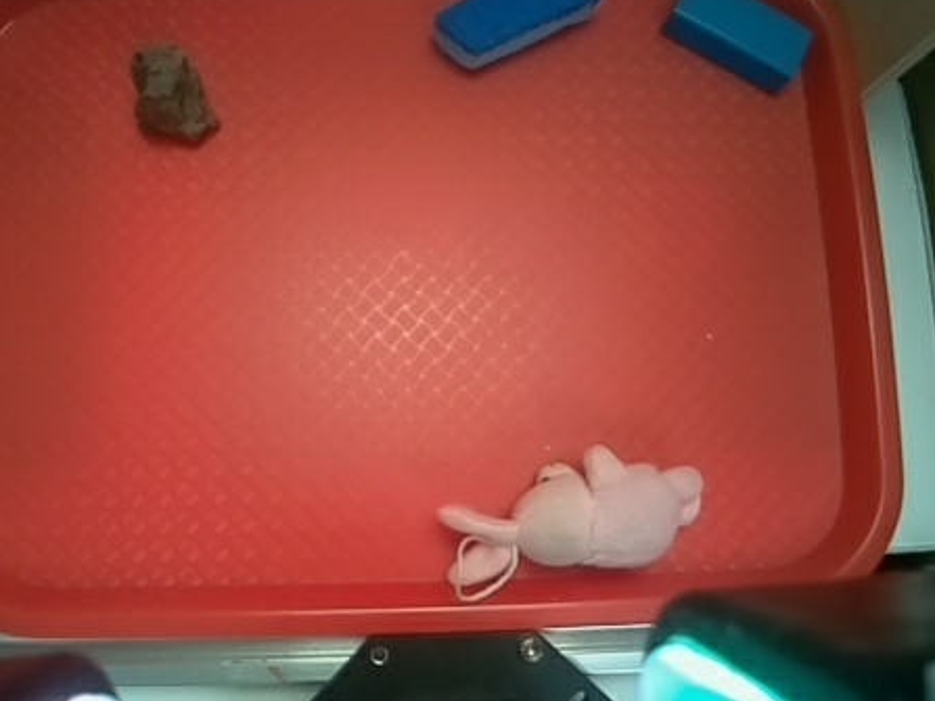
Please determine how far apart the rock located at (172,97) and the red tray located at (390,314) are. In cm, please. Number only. 11.9
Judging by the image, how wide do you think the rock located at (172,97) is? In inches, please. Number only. 1.1
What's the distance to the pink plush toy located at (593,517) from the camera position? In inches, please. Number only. 10.2
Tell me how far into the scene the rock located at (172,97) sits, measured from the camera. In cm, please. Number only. 26.1
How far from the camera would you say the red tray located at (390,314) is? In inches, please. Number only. 11.2
